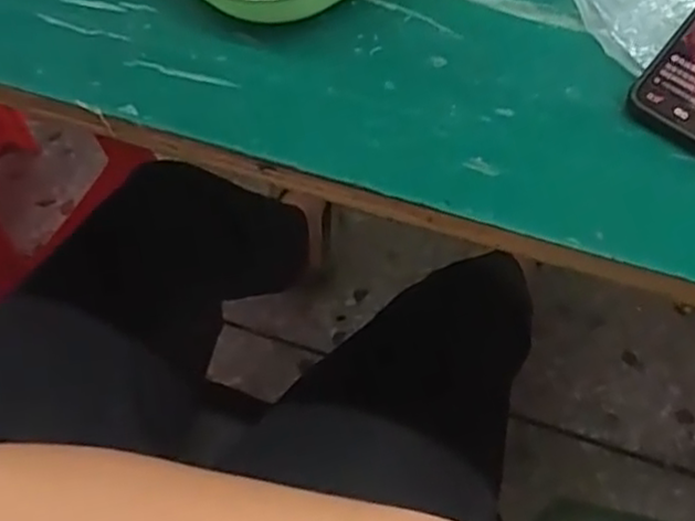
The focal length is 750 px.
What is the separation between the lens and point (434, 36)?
0.372 m

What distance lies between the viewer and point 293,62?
0.366m

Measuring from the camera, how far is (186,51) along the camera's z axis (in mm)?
375

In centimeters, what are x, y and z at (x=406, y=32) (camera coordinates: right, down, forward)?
(3.0, -11.7, 37.4)

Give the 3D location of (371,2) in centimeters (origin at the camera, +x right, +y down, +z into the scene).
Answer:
(1.3, -13.7, 38.9)

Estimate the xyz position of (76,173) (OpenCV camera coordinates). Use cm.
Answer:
(-47.8, -15.7, 134.3)

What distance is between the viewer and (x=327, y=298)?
3.688ft

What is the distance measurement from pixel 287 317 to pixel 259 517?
86.0 cm

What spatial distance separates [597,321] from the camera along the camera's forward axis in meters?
1.123

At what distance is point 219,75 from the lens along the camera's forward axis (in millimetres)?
366

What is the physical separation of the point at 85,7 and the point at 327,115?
0.150 meters

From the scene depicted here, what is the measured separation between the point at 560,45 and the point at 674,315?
879 millimetres

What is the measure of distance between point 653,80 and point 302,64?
16.6cm

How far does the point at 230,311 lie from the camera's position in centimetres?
112.2

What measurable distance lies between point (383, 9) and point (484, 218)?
0.137 m

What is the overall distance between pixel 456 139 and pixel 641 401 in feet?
2.800

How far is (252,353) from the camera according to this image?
1.137 m

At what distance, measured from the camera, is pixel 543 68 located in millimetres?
360
